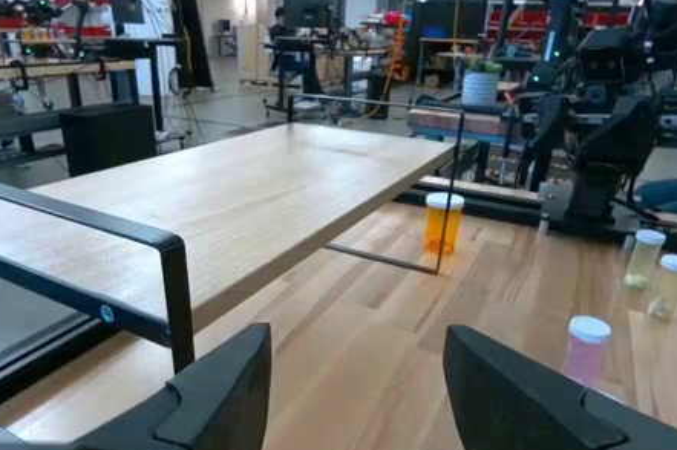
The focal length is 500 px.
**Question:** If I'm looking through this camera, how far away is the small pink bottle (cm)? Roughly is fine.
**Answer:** 34 cm.

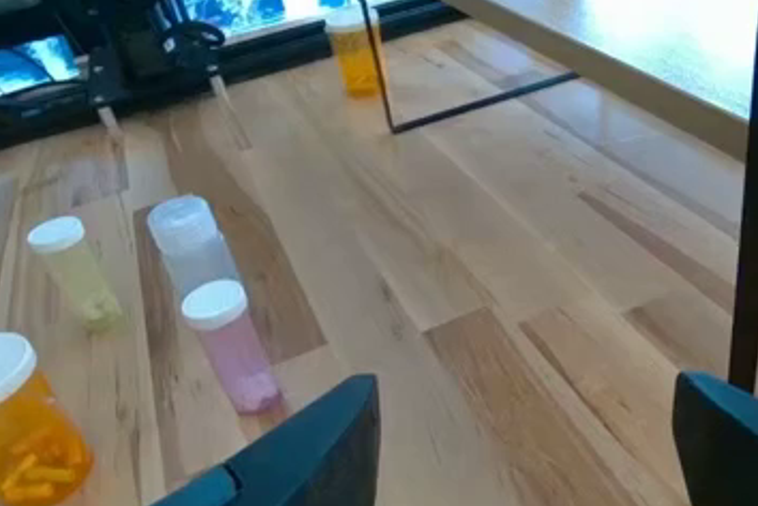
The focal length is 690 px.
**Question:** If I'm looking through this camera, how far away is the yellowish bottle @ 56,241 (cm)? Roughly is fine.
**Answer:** 36 cm.

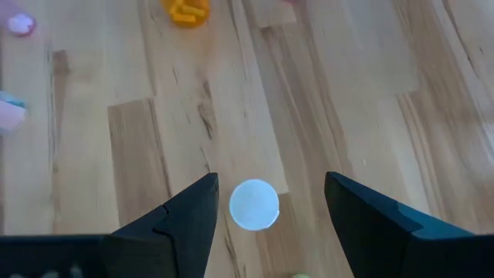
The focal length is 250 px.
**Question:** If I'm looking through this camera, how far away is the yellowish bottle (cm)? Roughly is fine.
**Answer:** 22 cm.

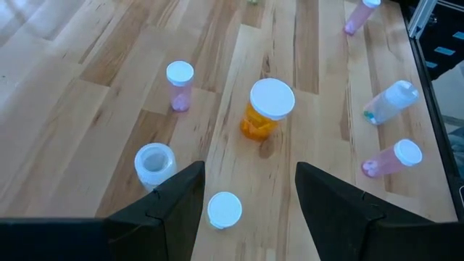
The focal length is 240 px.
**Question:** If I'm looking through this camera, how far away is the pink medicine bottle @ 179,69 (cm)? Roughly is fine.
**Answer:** 23 cm.

